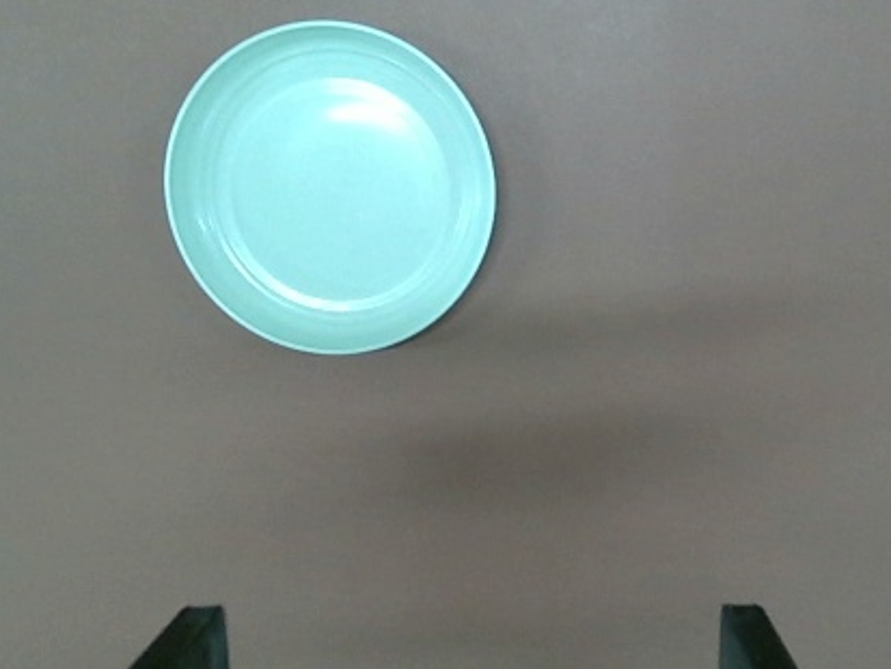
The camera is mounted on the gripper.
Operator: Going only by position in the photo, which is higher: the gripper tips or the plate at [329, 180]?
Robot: The plate at [329, 180].
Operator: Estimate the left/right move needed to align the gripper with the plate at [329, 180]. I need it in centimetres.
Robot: Left by 11 centimetres.
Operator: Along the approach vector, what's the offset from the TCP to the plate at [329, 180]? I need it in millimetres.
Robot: 362 millimetres.
